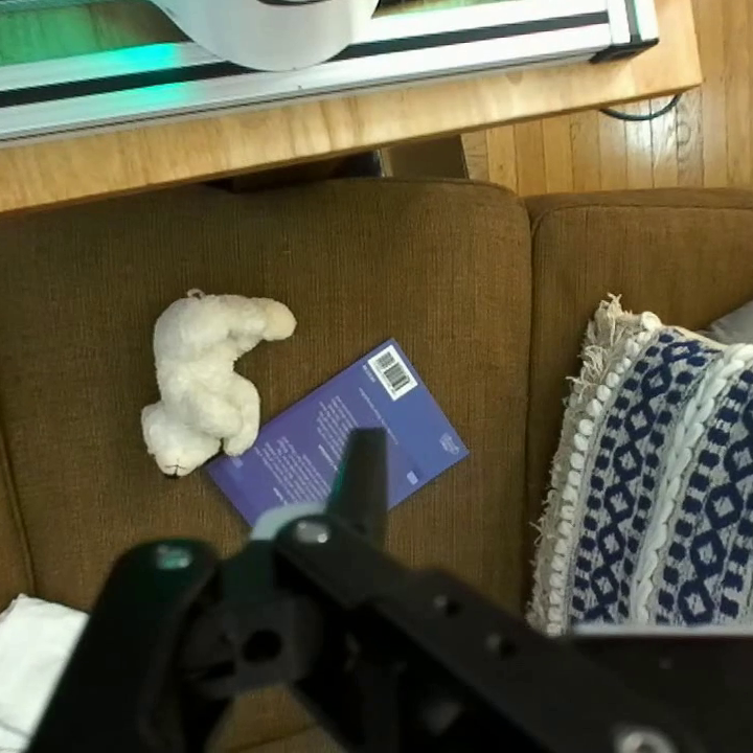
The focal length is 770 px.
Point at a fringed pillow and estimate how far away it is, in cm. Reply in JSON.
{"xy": [675, 547], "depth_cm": 68.9}
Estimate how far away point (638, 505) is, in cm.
73.2
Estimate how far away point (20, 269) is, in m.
0.704
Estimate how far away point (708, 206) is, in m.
0.894
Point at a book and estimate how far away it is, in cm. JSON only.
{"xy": [378, 395], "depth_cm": 79.5}
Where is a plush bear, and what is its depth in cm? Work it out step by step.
Pixel: (201, 421)
Edges: (204, 462), (229, 295)
Apparent size = sqrt((229 - 204)^2 + (462 - 295)^2) = 169 px
Physical size: about 16.0 cm
Distance = focal length * physical size / apparent size = 770 * 16.0 / 169 = 72.9 cm
